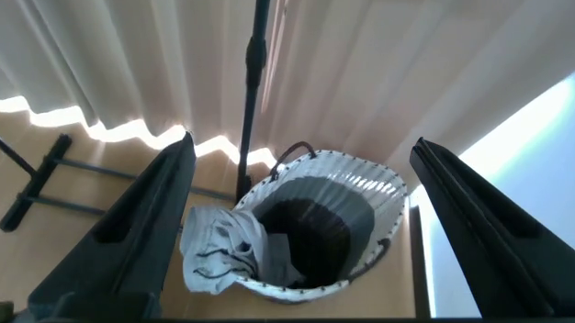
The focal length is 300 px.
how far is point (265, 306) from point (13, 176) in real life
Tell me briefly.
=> I'd say 966 mm.
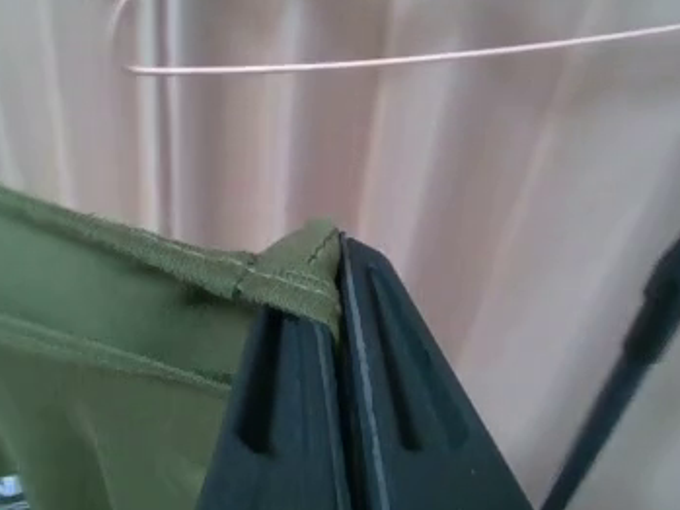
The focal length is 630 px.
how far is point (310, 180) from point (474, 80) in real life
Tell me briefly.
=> I'd say 238 mm.
